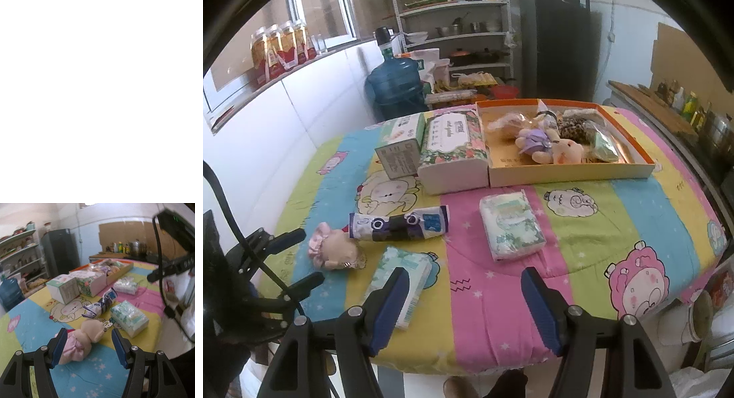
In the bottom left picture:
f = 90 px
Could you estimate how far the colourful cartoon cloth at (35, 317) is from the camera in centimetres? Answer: 23.6 cm
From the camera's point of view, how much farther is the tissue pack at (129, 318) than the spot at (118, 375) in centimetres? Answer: 6.0 cm
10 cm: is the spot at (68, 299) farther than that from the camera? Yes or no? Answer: Yes
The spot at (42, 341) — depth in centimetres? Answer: 16.7 cm
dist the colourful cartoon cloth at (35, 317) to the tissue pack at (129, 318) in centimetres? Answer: 26.3 cm
